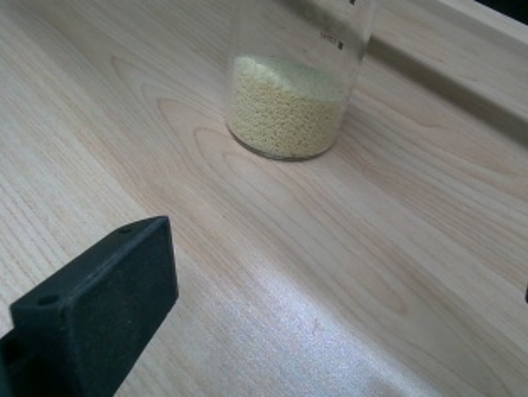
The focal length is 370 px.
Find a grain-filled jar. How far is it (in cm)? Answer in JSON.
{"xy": [299, 38], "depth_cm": 13.4}
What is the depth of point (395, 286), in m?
0.139
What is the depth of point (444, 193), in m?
0.183
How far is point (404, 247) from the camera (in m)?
0.154
